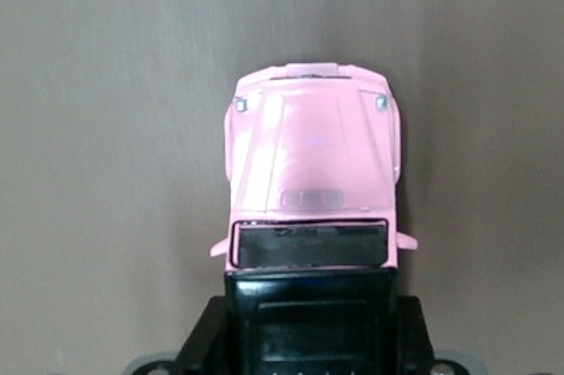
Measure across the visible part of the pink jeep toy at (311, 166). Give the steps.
True size ~ 5.6 cm
Opposite edges: (308, 63), (314, 267)
Apparent size = sqrt((314 - 308)**2 + (267 - 63)**2) = 204 px
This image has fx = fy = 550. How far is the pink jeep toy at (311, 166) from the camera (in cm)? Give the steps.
Distance from the camera = focal length * true size / apparent size = 550 * 5.6 / 204 = 15.1 cm
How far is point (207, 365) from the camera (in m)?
0.127
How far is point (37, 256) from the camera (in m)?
0.178
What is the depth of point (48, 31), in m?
0.171
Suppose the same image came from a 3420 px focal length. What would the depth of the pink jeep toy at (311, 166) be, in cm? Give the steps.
Distance from the camera = focal length * true size / apparent size = 3420 * 5.6 / 204 = 93.9 cm
